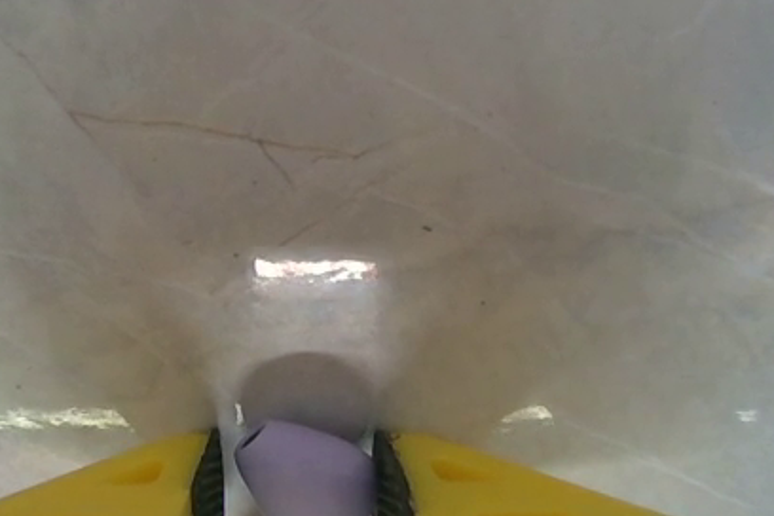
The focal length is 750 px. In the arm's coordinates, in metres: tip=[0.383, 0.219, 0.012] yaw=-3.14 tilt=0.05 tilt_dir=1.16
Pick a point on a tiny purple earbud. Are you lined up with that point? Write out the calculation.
Tiny purple earbud: at (308, 479)
Spot straight below the gripper: (297, 469)
Error right in the picture ≈ 0.001 m
Error up in the picture ≈ 0.005 m
Picture right, in the arm's axes = (cos(yaw), sin(yaw)) = (cos(-3.14), sin(-3.14)) = (-1.000, -0.002)
Picture up, in the arm's axes = (-sin(yaw), cos(yaw)) = (0.002, -1.000)
Move = error right * picture right + error up * picture up = 0.001 * (-1.000, -0.002) + 0.005 * (0.002, -1.000) = (-0.001, -0.005) m
Target = tip + move = (0.383, 0.219) + (-0.001, -0.005) = (0.382, 0.214) m
Length of the move = sqrt((-0.001)^2 + (-0.005)^2) = 0.005 m
Lined up (within 0.02 m)? 0.005 < 0.02, so yes
